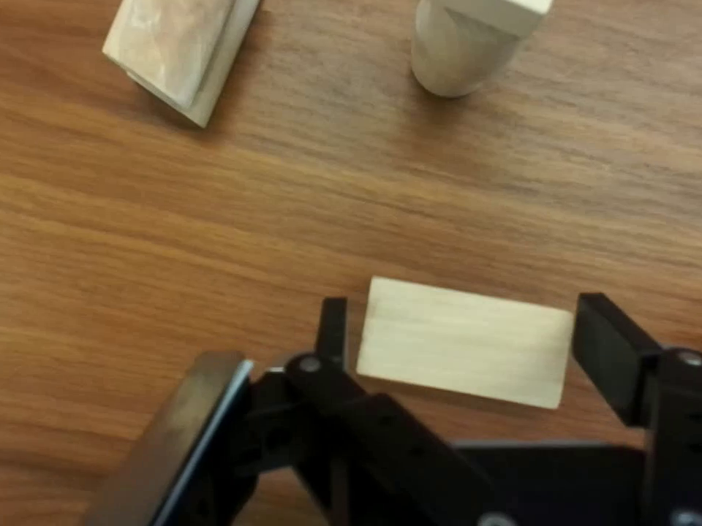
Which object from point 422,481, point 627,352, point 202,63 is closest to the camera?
point 422,481

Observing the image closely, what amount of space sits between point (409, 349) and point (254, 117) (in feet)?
0.339

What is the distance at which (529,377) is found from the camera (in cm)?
16.0

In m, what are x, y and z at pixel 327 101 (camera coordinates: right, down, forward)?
(-0.008, -0.060, 0.199)

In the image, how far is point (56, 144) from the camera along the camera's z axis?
0.672 feet

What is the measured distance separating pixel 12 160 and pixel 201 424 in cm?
16.0

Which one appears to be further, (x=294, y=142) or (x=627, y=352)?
(x=294, y=142)

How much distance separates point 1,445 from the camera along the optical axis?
20.4 cm

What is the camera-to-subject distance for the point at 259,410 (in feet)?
0.366

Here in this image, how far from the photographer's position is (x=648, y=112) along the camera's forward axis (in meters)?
0.192

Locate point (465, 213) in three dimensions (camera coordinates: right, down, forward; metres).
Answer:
(0.042, -0.018, 0.195)

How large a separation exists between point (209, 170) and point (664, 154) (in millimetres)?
167

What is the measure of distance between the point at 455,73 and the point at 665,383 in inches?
4.12

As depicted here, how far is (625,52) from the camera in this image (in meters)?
0.193

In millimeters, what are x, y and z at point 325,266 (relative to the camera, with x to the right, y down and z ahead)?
(-9, 1, 198)

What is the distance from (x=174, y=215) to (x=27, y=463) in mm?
106

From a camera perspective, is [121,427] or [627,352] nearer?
[627,352]

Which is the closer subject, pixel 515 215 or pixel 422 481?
pixel 422 481

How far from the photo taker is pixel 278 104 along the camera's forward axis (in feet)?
0.657

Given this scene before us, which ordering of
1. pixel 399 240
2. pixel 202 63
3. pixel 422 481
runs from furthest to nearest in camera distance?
1. pixel 399 240
2. pixel 202 63
3. pixel 422 481

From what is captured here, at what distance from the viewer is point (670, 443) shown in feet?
0.274

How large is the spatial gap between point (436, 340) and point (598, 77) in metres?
0.117

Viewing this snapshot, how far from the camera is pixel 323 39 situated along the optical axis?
0.657 feet
